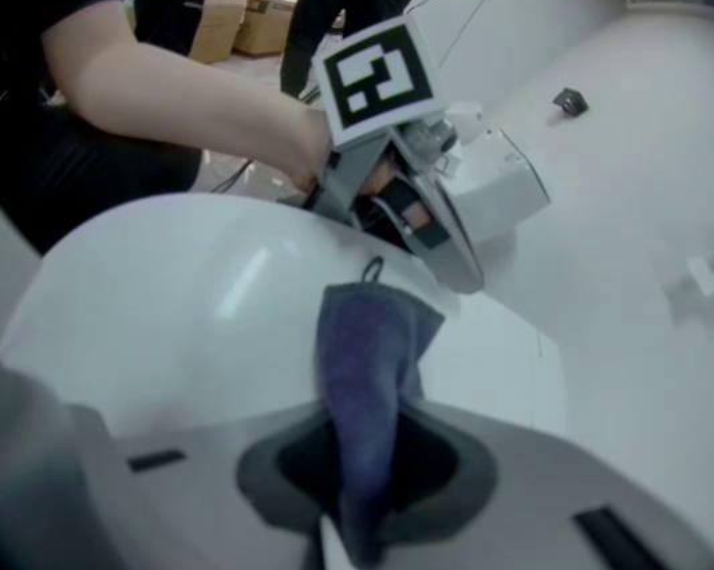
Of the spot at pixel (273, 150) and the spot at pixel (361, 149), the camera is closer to the spot at pixel (361, 149).
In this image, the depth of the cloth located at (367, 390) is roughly 76 mm.
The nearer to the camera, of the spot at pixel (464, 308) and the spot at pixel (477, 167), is the spot at pixel (464, 308).
